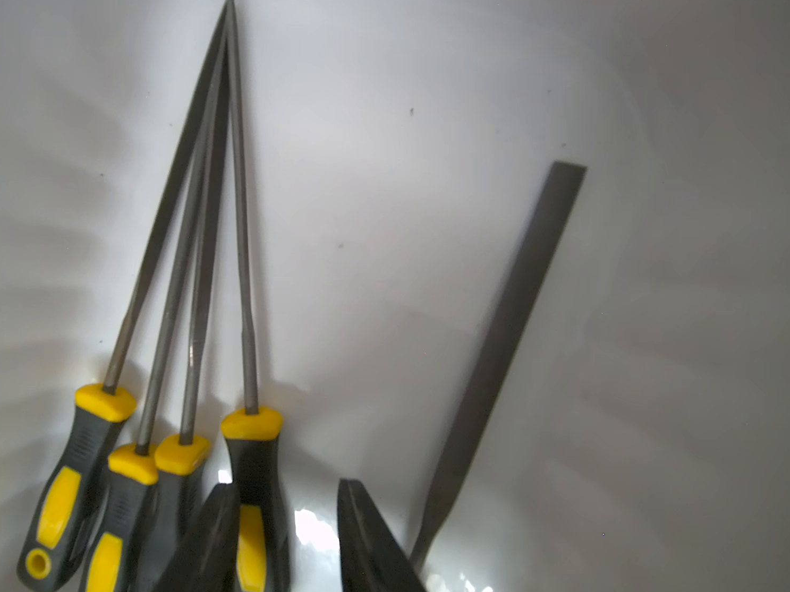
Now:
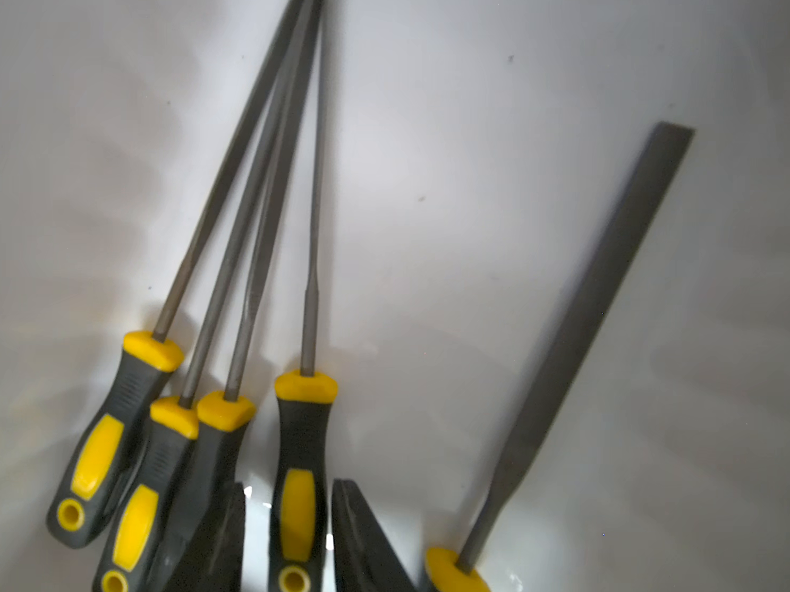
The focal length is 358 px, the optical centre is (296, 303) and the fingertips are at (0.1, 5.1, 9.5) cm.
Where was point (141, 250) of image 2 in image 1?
[87, 308]
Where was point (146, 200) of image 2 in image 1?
[87, 263]
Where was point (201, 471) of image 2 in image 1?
[164, 515]
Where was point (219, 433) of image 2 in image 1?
[177, 477]
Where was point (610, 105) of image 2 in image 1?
[506, 148]
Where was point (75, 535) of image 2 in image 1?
[43, 582]
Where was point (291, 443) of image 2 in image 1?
[240, 480]
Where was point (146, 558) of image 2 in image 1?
out of view
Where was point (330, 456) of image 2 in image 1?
[282, 488]
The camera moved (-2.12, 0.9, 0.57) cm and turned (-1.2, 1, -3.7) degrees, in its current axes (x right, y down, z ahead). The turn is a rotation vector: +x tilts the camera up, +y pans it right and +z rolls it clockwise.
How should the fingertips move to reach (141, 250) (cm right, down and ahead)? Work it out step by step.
In image 1: (87, 308)
Lens distortion: small
Without the rotation = (87, 308) rotated by (1.2, -1, 3.7) degrees = (79, 287)
Parallax in x = 79 − 141 = -62 px
Pixels from centre = 79 − 296 = -217 px
Depth = (focal length × move right − pixels from centre × move ahead) ÷ parallax = (358 × (-2.12) − (-217) × 0.57) ÷ (-62) = (-758.96 − (-123.69)) ÷ (-62) = -635.27 ÷ (-62) = 10.2 cm
Right of the camera = (x − centre x) × depth ÷ focal length = (141 − 296) × 10.2 ÷ 358 = -4.4 cm
Down from the camera = (y − centre y) × depth ÷ focal length = (250 − 303) × 10.2 ÷ 358 = -1.5 cm
From the fingertips = (right, down, depth) − fingertips = (-4.4, -1.5, 10.2) − (0.1, 5.1, 9.5) = (-4.5, -6.6, 0.7) cm
Is that point where the fingertips would close? no
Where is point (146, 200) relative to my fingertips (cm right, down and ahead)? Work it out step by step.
In image 1: (87, 263)
Lens distortion: small
Without the rotation = (87, 263) rotated by (1.2, -1, 3.7) degrees = (81, 241)
Parallax in x = 81 − 146 = -65 px
Pixels from centre = 81 − 296 = -215 px
Depth = (focal length × move right − pixels from centre × move ahead) ÷ parallax = (358 × (-2.12) − (-215) × 0.57) ÷ (-65) = (-758.96 − (-122.55)) ÷ (-65) = -636.41 ÷ (-65) = 9.8 cm
Right of the camera ≈ -4.1 cm
Down from the camera ≈ -2.6 cm
From the fingertips = (right, down, depth) − fingertips = (-4.1, -2.6, 9.8) − (0.1, 5.1, 9.5) = (-4.2, -7.7, 0.3) cm
Is that point where the fingertips would close? no
